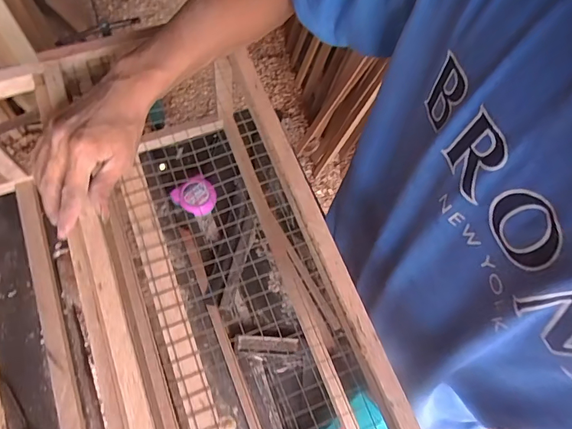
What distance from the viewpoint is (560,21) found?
0.211 metres

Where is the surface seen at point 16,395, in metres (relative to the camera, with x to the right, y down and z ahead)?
(-0.388, 0.261, 0.556)

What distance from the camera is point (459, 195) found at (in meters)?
0.290

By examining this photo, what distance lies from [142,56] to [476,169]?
303mm

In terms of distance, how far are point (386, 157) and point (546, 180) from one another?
6.39 inches

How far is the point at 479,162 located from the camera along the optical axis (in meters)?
0.267

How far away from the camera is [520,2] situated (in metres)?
0.229

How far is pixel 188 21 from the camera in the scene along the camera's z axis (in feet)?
1.253

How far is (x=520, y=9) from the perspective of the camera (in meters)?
0.229

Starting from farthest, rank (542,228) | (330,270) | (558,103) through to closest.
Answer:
(330,270) → (542,228) → (558,103)

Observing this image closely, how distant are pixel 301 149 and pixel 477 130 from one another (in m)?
1.264

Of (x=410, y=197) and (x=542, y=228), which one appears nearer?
(x=542, y=228)

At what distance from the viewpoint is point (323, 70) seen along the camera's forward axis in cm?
156.0

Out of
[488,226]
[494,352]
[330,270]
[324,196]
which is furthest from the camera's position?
[324,196]

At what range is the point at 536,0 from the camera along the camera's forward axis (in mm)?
221

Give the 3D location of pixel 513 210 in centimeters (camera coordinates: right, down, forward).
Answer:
(13.4, -0.3, 25.5)

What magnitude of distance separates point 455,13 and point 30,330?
2.178ft

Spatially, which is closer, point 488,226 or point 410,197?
point 488,226

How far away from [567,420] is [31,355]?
642 mm

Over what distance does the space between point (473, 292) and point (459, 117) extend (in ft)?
0.418

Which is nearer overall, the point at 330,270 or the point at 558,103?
the point at 558,103

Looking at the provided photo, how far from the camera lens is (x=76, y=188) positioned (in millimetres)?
349

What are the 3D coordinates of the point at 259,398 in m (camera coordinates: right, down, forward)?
(-0.040, 0.276, 0.610)
